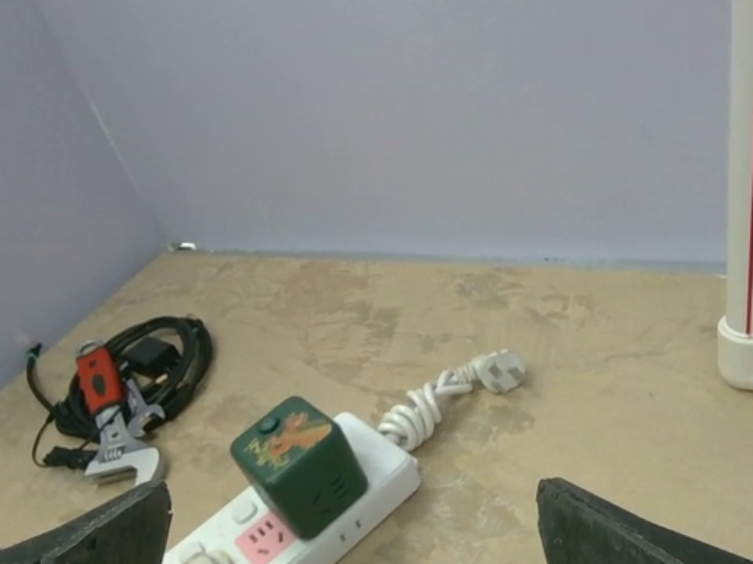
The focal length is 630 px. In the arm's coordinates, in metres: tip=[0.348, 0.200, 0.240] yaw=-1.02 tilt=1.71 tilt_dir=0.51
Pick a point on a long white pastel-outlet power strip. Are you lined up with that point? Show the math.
Long white pastel-outlet power strip: pixel (284, 561)
Spot straight below the gripper: below the picture
Offset right in the picture ≈ -0.115 m
Offset up in the picture ≈ 0.117 m
Picture right, in the arm's axes = (cos(yaw), sin(yaw)) = (cos(-1.02), sin(-1.02)) = (0.523, -0.852)
Picture up, in the arm's axes = (-sin(yaw), cos(yaw)) = (0.852, 0.523)
Move = offset right × picture right + offset up × picture up = -0.115 × (0.523, -0.852) + 0.117 × (0.852, 0.523) = (0.040, 0.159) m
New position = tip + move = (0.348, 0.200) + (0.040, 0.159) = (0.388, 0.359) m
Length of the move = √(0.040² + 0.159²) = 0.164 m
Lined up (within 0.02 m)? 0.164 ≥ 0.02, so no
